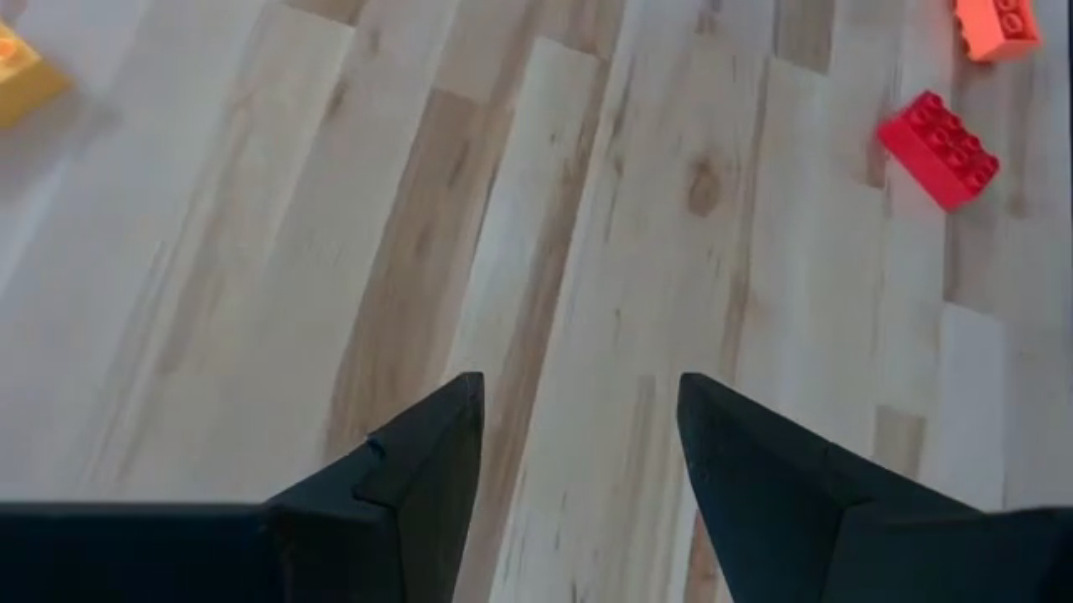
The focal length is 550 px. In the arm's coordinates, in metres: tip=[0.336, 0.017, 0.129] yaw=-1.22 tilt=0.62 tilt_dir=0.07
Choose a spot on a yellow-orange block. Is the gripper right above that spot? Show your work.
Yellow-orange block: pixel (31, 81)
Where the gripper would land: (502, 424)
Offset right in the picture ≈ -0.205 m
Offset up in the picture ≈ 0.140 m
Picture right, in the arm's axes = (cos(yaw), sin(yaw)) = (cos(-1.22), sin(-1.22)) = (0.344, -0.939)
Picture up, in the arm's axes = (-sin(yaw), cos(yaw)) = (0.939, 0.344)
Move = offset right × picture right + offset up × picture up = -0.205 × (0.344, -0.939) + 0.140 × (0.939, 0.344) = (0.061, 0.241) m
Goal = tip + move = (0.336, 0.017) + (0.061, 0.241) = (0.397, 0.258) m
Length of the move = √(0.061² + 0.241²) = 0.249 m
Lined up (within 0.02 m)? 0.249 ≥ 0.02, so no
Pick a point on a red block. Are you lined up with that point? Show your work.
Red block: pixel (933, 144)
Where the gripper would land: (502, 424)
Offset right in the picture ≈ 0.248 m
Offset up in the picture ≈ 0.159 m
Picture right, in the arm's axes = (cos(yaw), sin(yaw)) = (cos(-1.22), sin(-1.22)) = (0.344, -0.939)
Picture up, in the arm's axes = (-sin(yaw), cos(yaw)) = (0.939, 0.344)
Move = offset right × picture right + offset up × picture up = 0.248 × (0.344, -0.939) + 0.159 × (0.939, 0.344) = (0.235, -0.178) m
Goal = tip + move = (0.336, 0.017) + (0.235, -0.178) = (0.571, -0.161) m
Length of the move = √(0.235² + (-0.178)²) = 0.295 m
Lined up (within 0.02 m)? 0.295 ≥ 0.02, so no
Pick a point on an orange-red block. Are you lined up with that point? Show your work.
Orange-red block: pixel (1000, 30)
Where the gripper would land: (502, 424)
Offset right in the picture ≈ 0.310 m
Offset up in the picture ≈ 0.242 m
Picture right, in the arm's axes = (cos(yaw), sin(yaw)) = (cos(-1.22), sin(-1.22)) = (0.344, -0.939)
Picture up, in the arm's axes = (-sin(yaw), cos(yaw)) = (0.939, 0.344)
Move = offset right × picture right + offset up × picture up = 0.310 × (0.344, -0.939) + 0.242 × (0.939, 0.344) = (0.334, -0.208) m
Goal = tip + move = (0.336, 0.017) + (0.334, -0.208) = (0.670, -0.191) m
Length of the move = √(0.334² + (-0.208)²) = 0.393 m
Lined up (within 0.02 m)? 0.393 ≥ 0.02, so no
